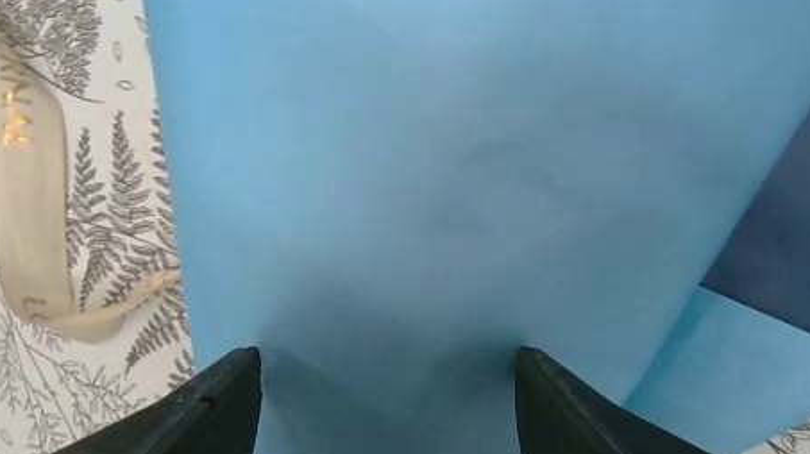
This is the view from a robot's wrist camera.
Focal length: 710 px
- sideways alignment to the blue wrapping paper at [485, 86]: 0.7 in to the right
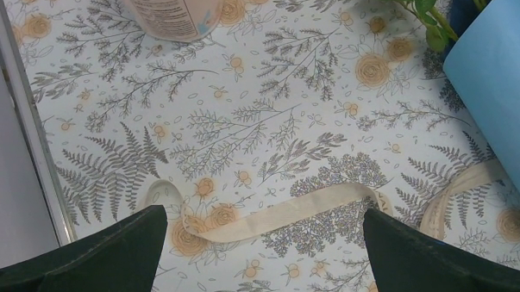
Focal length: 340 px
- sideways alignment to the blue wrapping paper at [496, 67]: 8.5 in to the right
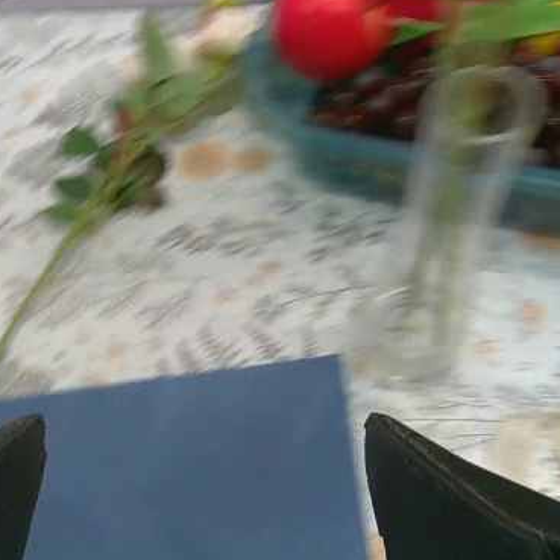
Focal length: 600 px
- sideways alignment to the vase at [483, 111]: 3.9 in to the right
